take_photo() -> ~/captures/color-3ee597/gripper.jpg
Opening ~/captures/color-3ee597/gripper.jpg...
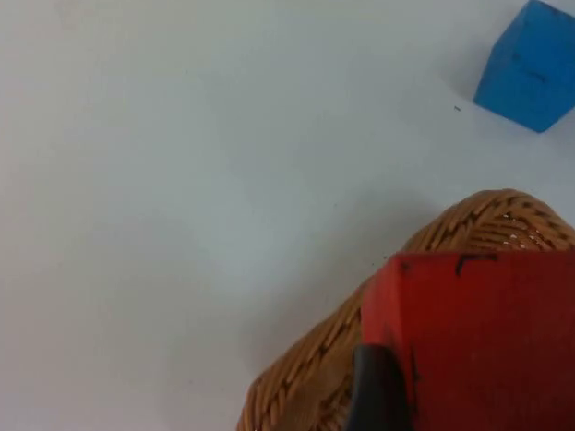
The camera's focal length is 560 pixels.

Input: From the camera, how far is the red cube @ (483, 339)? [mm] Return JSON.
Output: {"answer_mm": 103}
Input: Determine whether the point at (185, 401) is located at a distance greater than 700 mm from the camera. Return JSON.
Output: {"answer": false}
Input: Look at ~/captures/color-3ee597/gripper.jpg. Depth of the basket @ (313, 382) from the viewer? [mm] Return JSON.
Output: {"answer_mm": 251}
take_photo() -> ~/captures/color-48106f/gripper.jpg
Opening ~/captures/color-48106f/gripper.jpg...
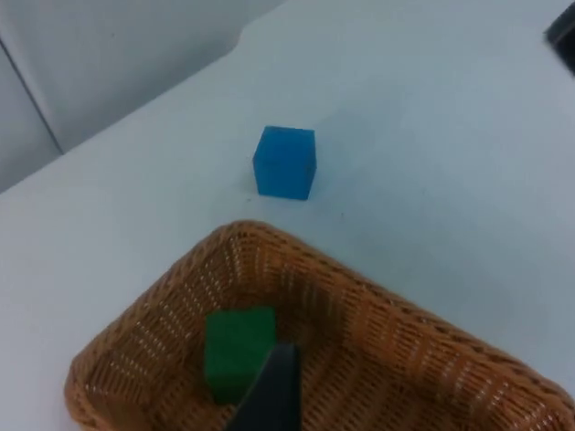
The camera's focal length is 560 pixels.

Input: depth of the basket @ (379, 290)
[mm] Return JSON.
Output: {"answer_mm": 399}
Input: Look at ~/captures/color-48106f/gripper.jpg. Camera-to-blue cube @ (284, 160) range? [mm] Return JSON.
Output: {"answer_mm": 517}
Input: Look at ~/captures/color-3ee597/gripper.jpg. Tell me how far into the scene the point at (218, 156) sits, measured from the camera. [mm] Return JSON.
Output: {"answer_mm": 342}
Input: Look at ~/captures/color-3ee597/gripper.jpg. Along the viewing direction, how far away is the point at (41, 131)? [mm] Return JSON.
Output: {"answer_mm": 334}
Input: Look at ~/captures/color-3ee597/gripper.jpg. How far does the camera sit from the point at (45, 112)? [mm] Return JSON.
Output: {"answer_mm": 338}
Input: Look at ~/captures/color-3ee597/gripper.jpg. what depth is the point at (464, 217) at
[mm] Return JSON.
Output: {"answer_mm": 274}
